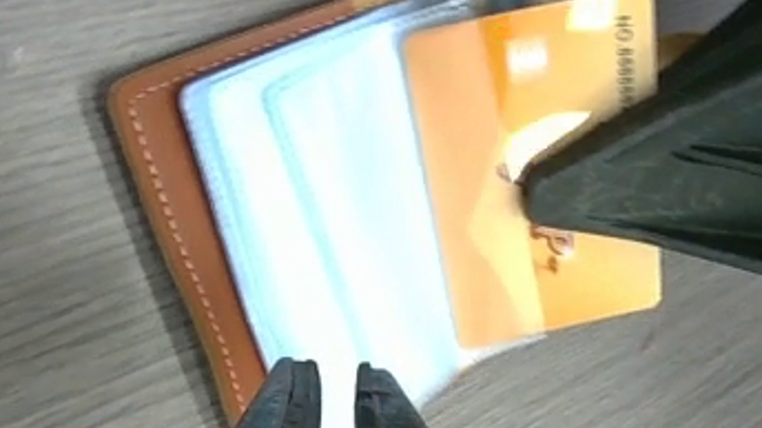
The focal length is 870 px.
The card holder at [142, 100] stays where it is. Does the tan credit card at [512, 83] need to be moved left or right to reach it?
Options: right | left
left

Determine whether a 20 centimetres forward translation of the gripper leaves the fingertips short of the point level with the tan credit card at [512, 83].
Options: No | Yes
No

